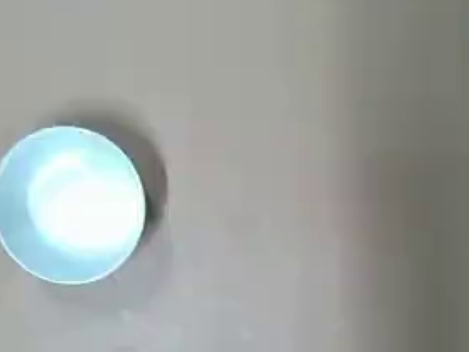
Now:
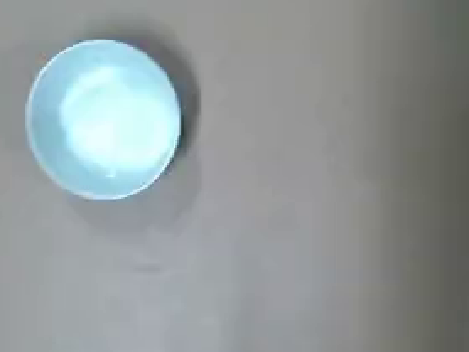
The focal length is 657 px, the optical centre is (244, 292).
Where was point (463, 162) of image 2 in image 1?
[436, 225]
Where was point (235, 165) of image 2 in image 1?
[205, 241]
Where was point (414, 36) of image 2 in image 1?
[376, 103]
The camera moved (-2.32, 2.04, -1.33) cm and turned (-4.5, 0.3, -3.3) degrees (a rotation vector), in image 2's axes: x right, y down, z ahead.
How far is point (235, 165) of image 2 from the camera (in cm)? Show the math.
Match in image 1: (205, 241)
Lens distortion: small
With the camera's turn undone = (205, 241) rotated by (4.5, -0.3, 3.3) degrees = (206, 186)
Parallax in x = 206 - 235 = -29 px
Pixels from centre = 206 - 244 = -38 px
Depth = (focal length × move right - pixels from centre × move ahead) / parallax = (657 × (-2.32) - (-38) × (-1.33)) / (-29) = (-1524.24 - 50.54) / (-29) = -1574.78 / (-29) = 54.3 cm
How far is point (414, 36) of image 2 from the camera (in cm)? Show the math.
Match in image 1: (376, 103)
Lens distortion: small
With the camera's turn undone = (376, 103) rotated by (4.5, -0.3, 3.3) degrees = (388, 54)
Parallax in x = 388 - 414 = -26 px
Pixels from centre = 388 - 244 = 144 px
Depth = (focal length × move right - pixels from centre × move ahead) / parallax = (657 × (-2.32) - 144 × (-1.33)) / (-26) = (-1524.24 - (-191.52)) / (-26) = -1332.72 / (-26) = 51.3 cm
